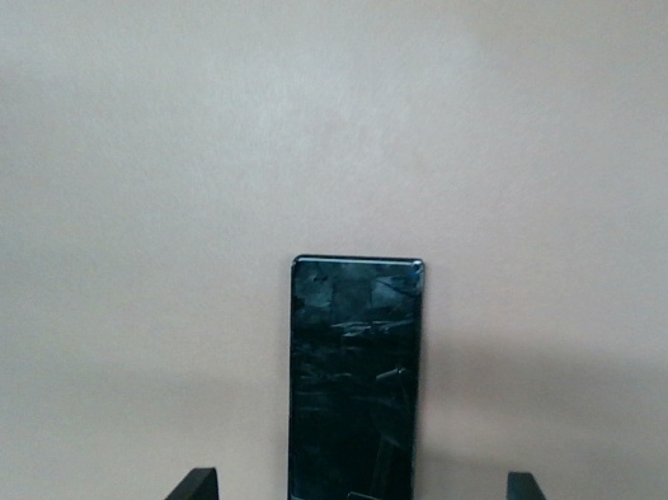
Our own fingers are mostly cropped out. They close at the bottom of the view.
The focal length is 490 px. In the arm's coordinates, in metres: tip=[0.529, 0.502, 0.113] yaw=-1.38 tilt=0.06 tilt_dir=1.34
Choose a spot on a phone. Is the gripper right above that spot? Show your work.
Phone: pixel (354, 335)
Going straight down, the gripper lands at: (388, 399)
Error right in the image ~ -0.018 m
Error up in the image ~ 0.035 m
Image right, in the arm's axes = (cos(yaw), sin(yaw)) = (cos(-1.38), sin(-1.38)) = (0.190, -0.982)
Image up, in the arm's axes = (-sin(yaw), cos(yaw)) = (0.982, 0.190)
Move = error right * image right + error up * image up = -0.018 * (0.190, -0.982) + 0.035 * (0.982, 0.190) = (0.031, 0.024) m
Target = tip + move = (0.529, 0.502) + (0.031, 0.024) = (0.560, 0.526) m
Distance to move = sqrt(0.031**2 + 0.024**2) = 0.039 m
Lined up (within 0.02 m)? 0.039 >= 0.02, so no
